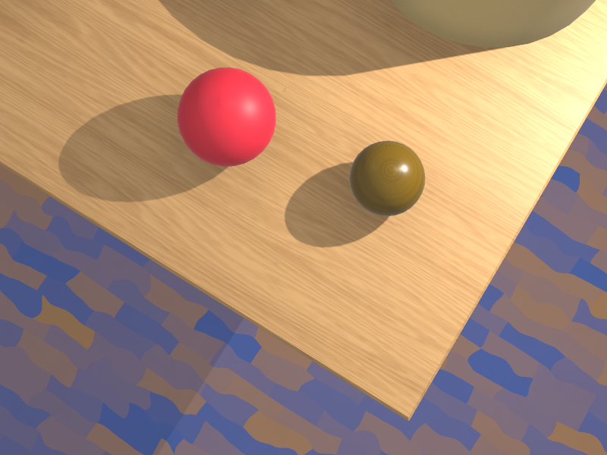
> At what distance from the camera does the ball at pixel (226, 117) appear, in millimeters? Reply in plain English.
Somewhere near 524 millimeters.
> distance camera the point at (360, 321)
(in millimeters) Reply in plain English.
Close to 571 millimeters.
> Depth comparison between the point at (375, 145) and the point at (602, 259): which is farther? Reply in plain English.
The point at (602, 259) is the farther one.
